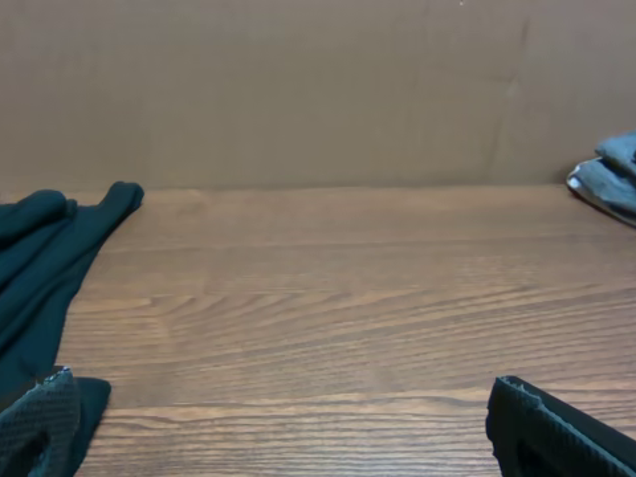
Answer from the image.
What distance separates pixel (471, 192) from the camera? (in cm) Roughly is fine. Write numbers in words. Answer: Sixty-four centimetres
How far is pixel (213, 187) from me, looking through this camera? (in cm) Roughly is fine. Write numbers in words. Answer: Sixty-one centimetres
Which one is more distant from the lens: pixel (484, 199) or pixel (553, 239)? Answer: Pixel (484, 199)
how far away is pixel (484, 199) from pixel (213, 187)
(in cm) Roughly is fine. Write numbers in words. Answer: Thirty-nine centimetres
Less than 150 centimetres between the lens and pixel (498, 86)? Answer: Yep
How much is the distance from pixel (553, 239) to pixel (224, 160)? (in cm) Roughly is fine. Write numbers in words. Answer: Forty-three centimetres
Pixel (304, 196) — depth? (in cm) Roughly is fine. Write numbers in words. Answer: Sixty centimetres
